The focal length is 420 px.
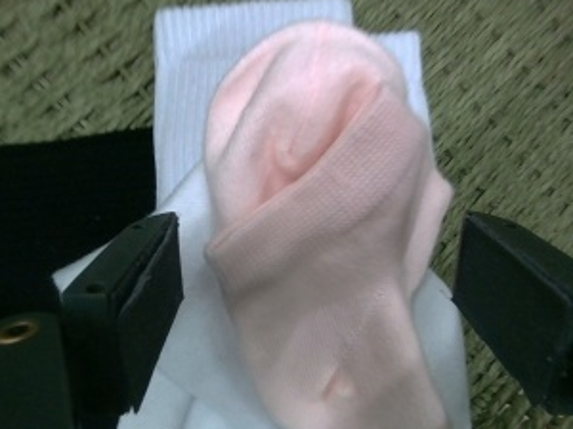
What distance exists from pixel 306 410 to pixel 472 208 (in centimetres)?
10.4

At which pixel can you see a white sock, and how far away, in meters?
(188, 69), 0.141 meters

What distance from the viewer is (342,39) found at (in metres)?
0.109

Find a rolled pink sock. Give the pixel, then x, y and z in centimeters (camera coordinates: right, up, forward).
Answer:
(327, 260), at (1.1, -1.2, 11.0)

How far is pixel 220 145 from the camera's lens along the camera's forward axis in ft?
0.364

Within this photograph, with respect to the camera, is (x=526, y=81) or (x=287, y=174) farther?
(x=526, y=81)

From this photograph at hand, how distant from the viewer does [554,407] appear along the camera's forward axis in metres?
0.071

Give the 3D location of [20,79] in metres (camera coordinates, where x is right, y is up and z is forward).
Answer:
(-0.095, 0.048, 0.144)

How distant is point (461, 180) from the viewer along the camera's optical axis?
0.552 feet

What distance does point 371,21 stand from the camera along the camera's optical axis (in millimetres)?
166

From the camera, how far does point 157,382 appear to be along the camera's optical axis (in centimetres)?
12.3

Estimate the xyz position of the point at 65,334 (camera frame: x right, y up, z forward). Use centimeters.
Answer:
(-3.5, -1.9, 6.5)

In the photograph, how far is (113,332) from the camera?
65mm

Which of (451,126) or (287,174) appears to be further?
(451,126)

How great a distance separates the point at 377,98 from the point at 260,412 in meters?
0.098

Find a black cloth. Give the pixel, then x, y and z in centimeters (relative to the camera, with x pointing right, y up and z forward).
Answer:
[16, 220], at (-9.0, -0.2, 13.5)

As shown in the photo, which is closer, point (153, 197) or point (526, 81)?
point (153, 197)

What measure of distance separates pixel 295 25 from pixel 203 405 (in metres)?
0.116

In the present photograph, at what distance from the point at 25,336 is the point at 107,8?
0.132 m

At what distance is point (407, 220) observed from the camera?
114 millimetres
